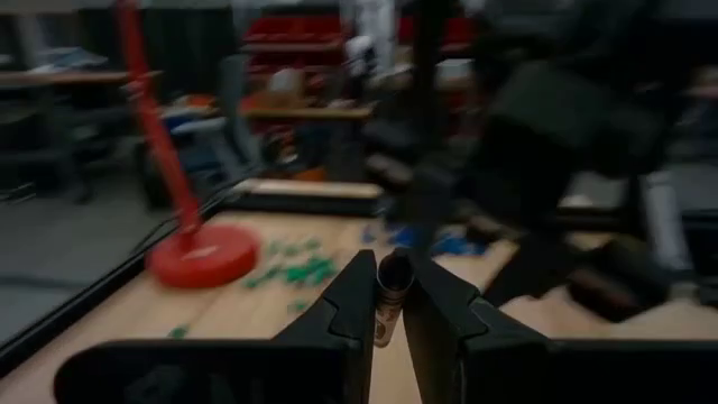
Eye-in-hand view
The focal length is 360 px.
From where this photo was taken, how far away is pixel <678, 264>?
19.9in.
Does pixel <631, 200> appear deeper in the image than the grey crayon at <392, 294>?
Yep.
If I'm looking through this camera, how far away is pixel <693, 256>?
22.4in.
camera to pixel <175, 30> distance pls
147.5in.
